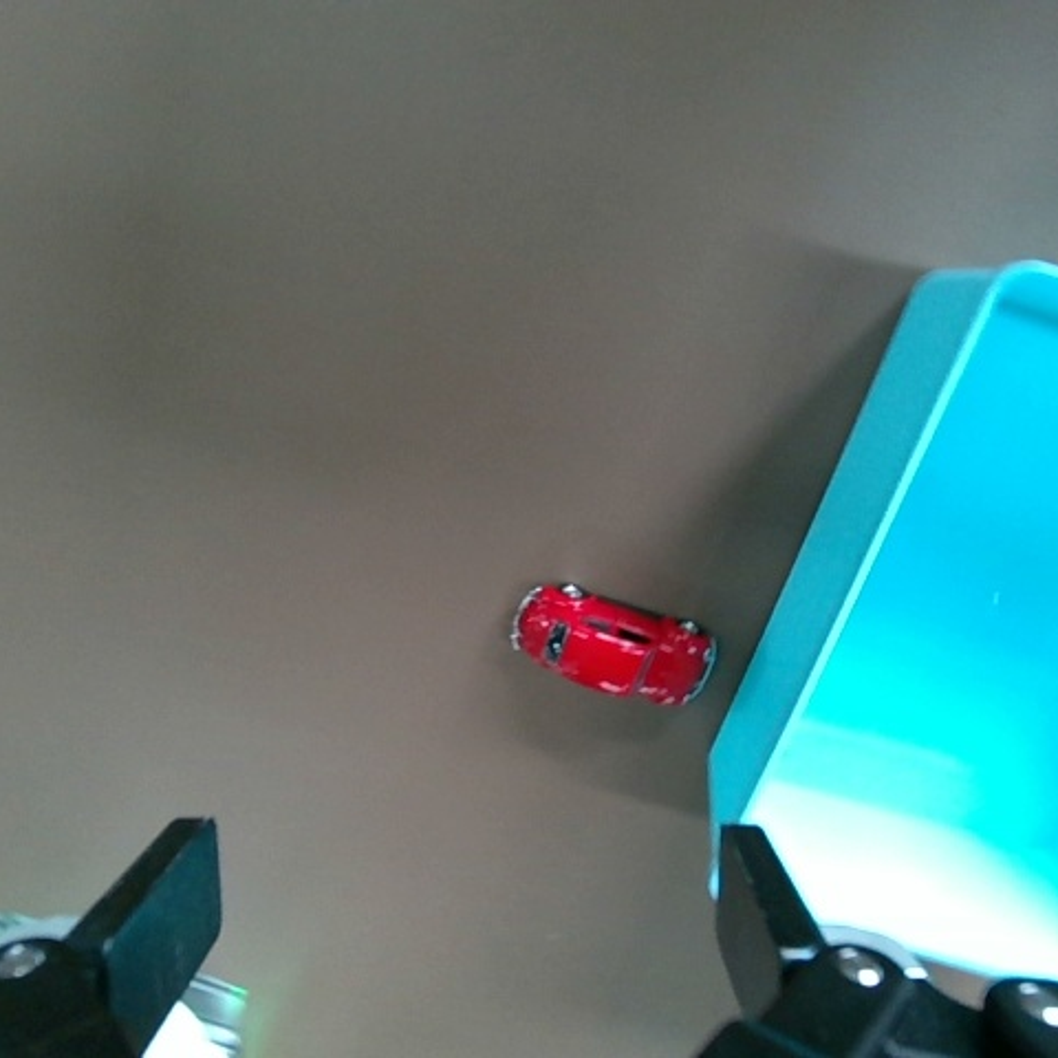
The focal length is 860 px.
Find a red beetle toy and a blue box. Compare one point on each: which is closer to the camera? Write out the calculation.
Red beetle toy: pixel (618, 649), depth ≈ 44.8 cm
Blue box: pixel (975, 739), depth ≈ 49.3 cm
Comparison: 44.8 < 49.3
Answer: red beetle toy
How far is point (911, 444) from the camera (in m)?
0.33
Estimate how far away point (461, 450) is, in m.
0.45
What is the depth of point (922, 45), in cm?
37.0
